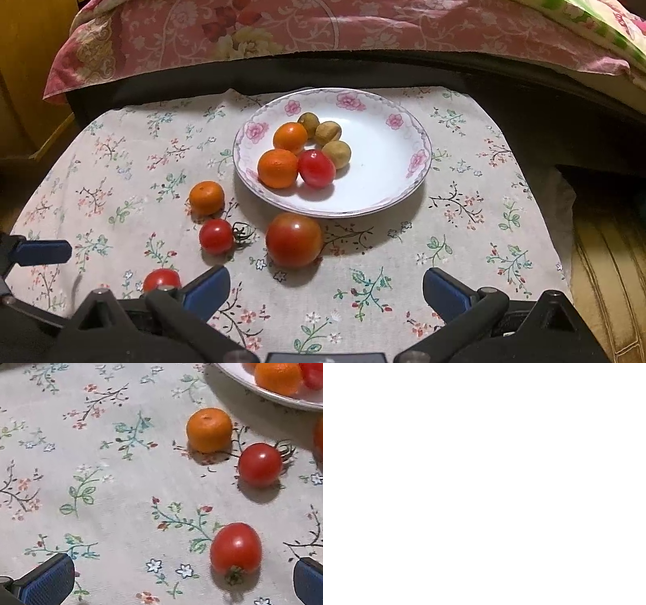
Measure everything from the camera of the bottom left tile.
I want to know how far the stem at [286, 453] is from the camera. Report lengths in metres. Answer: 0.228 metres from the camera.
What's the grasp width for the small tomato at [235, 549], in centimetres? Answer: Roughly 3.0 centimetres.
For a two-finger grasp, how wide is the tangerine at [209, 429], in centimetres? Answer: I'd put it at 3.2 centimetres.
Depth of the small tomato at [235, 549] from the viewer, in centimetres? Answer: Looks like 17.6 centimetres.
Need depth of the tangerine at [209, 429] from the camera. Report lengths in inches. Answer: 8.9 inches.
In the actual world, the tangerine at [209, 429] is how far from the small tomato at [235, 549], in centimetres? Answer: About 8.7 centimetres apart.
